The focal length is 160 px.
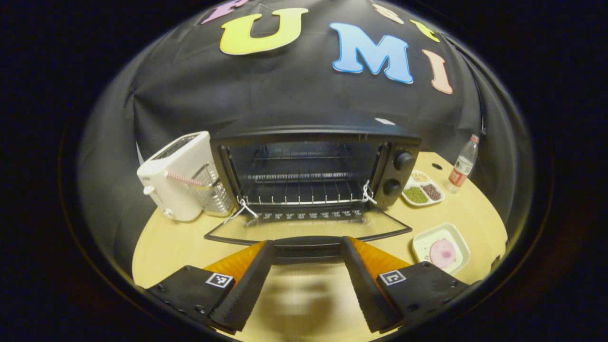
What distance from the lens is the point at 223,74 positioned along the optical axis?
358 millimetres

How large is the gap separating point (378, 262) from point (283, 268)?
0.619 feet

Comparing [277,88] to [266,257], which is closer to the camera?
[266,257]

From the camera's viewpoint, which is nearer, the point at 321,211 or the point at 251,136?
the point at 251,136

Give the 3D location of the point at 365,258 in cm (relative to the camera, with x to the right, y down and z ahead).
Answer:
(4.9, 7.6, 9.6)

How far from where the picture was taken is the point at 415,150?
0.202 metres

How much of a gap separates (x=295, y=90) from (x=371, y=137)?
37.7 cm

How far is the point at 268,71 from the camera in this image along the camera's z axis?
0.380m

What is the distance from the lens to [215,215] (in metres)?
0.308

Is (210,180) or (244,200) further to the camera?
(210,180)

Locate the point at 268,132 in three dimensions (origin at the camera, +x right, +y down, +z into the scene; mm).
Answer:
(-46, -60, 186)

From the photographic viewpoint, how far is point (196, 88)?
36.4 centimetres

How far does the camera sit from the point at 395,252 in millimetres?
212

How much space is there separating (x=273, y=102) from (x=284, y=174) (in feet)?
0.968

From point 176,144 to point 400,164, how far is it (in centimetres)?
52.9

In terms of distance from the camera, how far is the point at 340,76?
1.346 feet

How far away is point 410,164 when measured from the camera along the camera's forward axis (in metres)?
0.204
